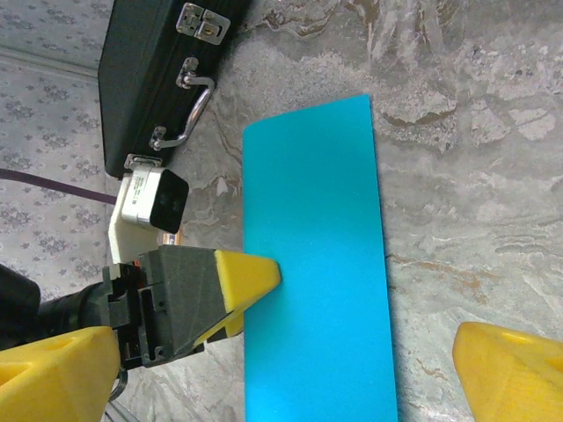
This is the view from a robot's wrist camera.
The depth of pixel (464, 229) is 155 mm.
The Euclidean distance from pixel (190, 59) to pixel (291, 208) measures 194 mm.
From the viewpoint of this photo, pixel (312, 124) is 213 mm away.
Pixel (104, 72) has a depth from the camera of 462 mm.
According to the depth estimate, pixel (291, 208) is 213 mm from the camera.
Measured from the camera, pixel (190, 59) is 314 mm away.
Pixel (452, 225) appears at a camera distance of 159 mm.
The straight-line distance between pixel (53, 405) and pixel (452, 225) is 158 mm.
